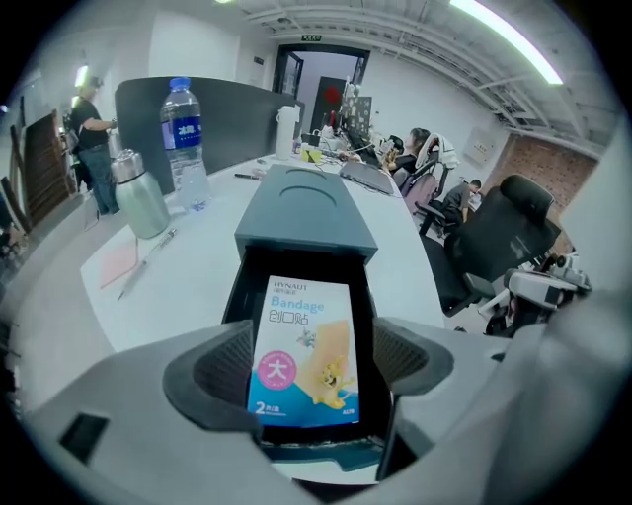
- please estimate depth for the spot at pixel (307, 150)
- About 0.566 meters
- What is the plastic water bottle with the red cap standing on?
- The cap is blue; it's on the white table.
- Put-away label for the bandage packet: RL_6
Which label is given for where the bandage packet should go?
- RL_6
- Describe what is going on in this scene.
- A gripper is positioned over a white table in an office, with a bandage packet lying in an open drawer-style box between its jaws. Bottles, a pen and other desk items are on the table. A few people and an empty black office chair are in the background.
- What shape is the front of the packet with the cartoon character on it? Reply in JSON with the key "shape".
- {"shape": "rectangle"}
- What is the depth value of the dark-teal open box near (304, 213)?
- About 0.172 meters
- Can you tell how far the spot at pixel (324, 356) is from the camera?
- About 0.115 meters
